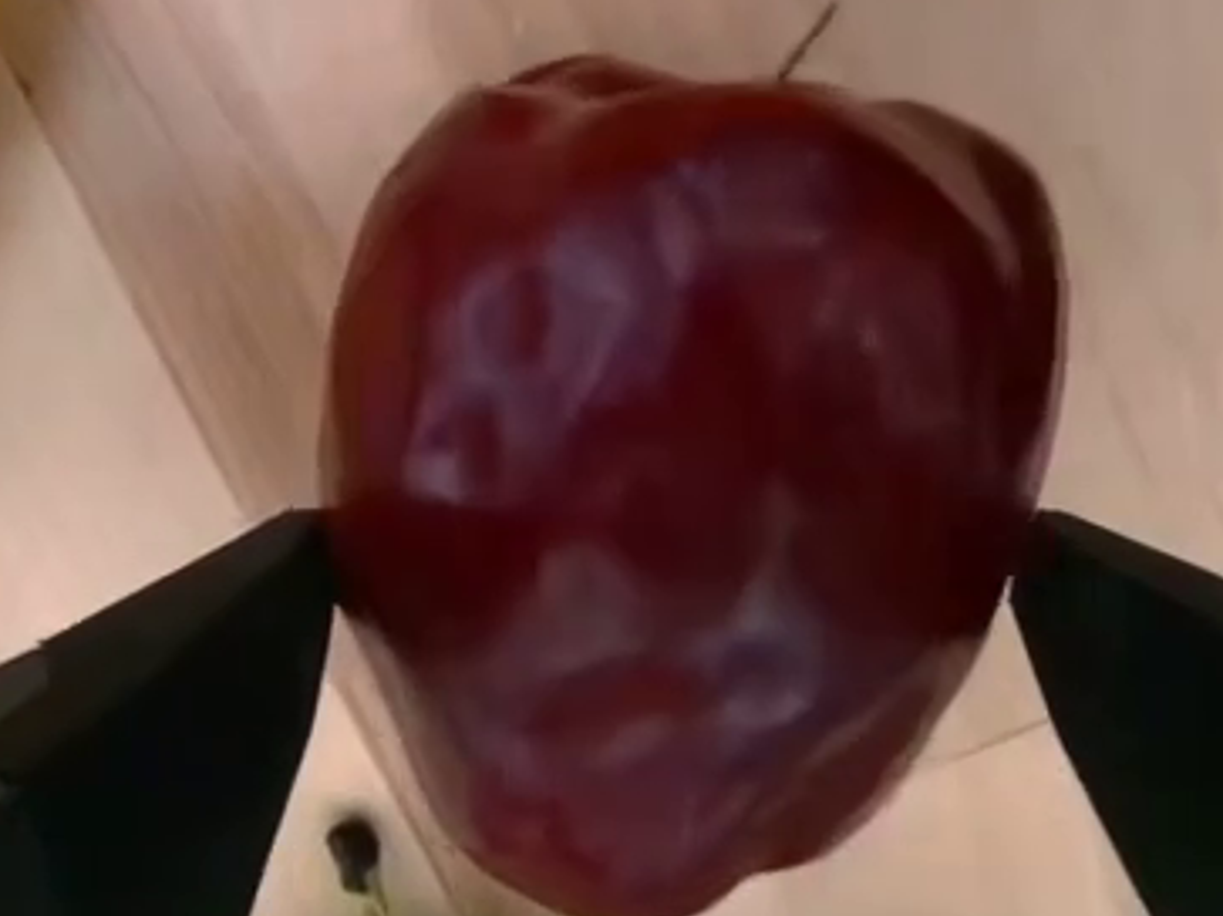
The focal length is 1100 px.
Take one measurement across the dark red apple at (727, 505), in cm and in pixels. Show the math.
Physical size ≈ 6.3 cm
Endpoints: (324, 455), (1022, 542)
Size in the image = √((1022 − 324)² + (542 − 455)²) = 703 px
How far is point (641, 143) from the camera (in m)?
0.082
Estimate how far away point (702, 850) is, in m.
0.092
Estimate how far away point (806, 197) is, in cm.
8.1
